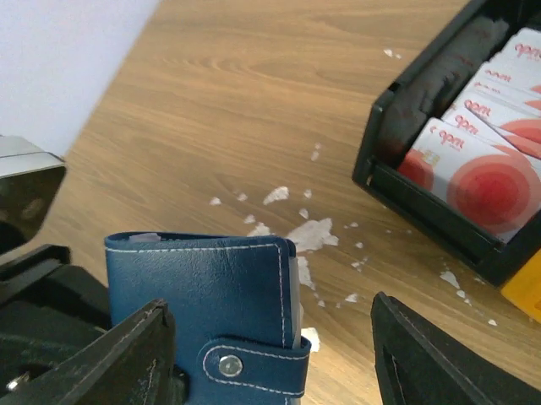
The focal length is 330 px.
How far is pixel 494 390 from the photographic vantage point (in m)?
0.05

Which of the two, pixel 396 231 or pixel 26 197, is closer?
pixel 26 197

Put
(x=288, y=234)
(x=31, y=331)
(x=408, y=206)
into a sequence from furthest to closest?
(x=288, y=234), (x=408, y=206), (x=31, y=331)

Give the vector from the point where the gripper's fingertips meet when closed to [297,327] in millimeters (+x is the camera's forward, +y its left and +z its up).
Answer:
(36, -10, -17)

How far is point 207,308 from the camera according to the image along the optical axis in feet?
0.41

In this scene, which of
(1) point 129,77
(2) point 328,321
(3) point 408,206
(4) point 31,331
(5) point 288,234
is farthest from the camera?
(1) point 129,77

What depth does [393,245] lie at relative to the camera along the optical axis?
254mm

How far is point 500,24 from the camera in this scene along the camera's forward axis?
0.23m

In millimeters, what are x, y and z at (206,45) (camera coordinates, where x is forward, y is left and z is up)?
(467, 93, 226)

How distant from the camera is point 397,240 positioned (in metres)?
0.25

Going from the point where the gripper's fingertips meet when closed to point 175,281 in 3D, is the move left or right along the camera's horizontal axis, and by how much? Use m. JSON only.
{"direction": "left", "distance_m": 0.037}

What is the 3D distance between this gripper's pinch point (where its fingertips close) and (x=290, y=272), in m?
0.03

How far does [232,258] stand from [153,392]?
0.05 meters

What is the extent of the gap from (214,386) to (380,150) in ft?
0.61

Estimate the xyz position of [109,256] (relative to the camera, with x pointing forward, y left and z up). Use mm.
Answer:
(126, 62, -20)

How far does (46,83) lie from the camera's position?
53.2cm

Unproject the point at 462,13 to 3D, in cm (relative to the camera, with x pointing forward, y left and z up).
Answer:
(20.9, -12.2, 12.1)

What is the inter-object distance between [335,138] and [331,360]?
19.2cm

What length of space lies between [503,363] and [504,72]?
7.90 inches

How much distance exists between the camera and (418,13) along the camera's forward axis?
0.32m

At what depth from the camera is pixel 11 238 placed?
0.454 ft

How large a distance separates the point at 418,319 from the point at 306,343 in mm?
73

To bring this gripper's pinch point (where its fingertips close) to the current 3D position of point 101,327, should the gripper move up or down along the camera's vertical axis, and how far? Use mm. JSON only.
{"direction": "down", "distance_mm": 24}

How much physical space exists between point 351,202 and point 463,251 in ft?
0.33

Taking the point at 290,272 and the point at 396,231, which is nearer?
the point at 290,272

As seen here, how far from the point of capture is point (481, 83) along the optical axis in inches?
9.65
